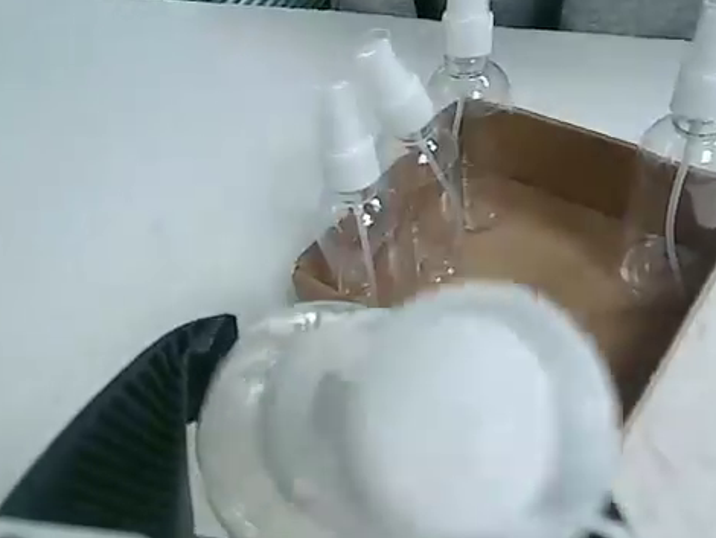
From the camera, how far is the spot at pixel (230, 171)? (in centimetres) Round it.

45

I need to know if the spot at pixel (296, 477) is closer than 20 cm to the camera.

Yep

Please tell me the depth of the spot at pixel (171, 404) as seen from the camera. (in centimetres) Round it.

10

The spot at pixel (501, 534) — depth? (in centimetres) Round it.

8

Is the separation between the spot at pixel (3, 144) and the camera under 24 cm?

Nope

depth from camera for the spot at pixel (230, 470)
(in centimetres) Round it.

10

